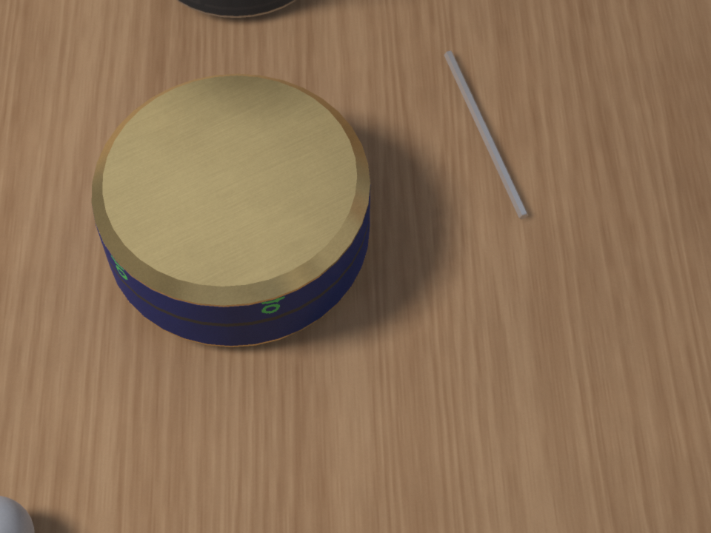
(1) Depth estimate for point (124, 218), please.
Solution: 14 inches
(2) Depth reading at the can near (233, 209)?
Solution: 14 inches
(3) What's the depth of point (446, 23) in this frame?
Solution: 18 inches
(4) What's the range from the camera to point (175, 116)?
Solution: 15 inches
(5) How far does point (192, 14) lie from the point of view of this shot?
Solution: 18 inches
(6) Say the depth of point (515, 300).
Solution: 15 inches
